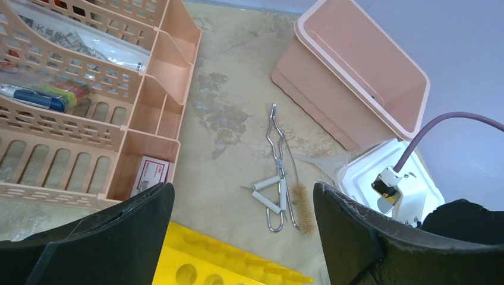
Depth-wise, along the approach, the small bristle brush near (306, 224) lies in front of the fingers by 11.9 centimeters.
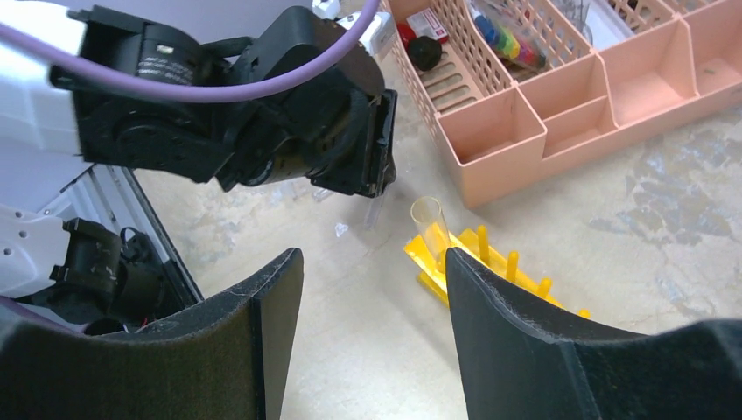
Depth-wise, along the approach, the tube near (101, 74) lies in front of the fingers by 7.8 centimeters.
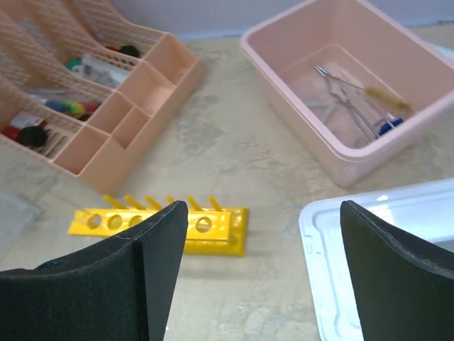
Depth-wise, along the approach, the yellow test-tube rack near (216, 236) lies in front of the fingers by 10.4 centimeters.
